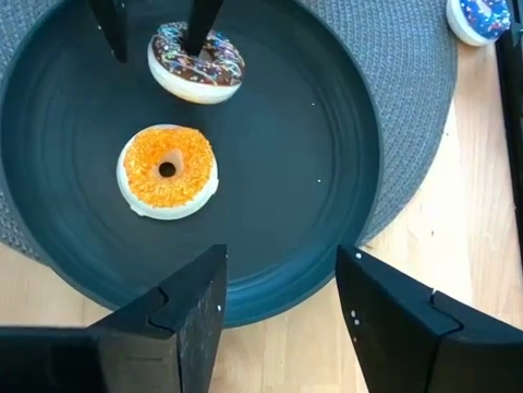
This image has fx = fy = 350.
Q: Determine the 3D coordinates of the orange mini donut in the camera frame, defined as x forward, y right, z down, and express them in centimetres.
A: (17.2, -3.7, -1.7)
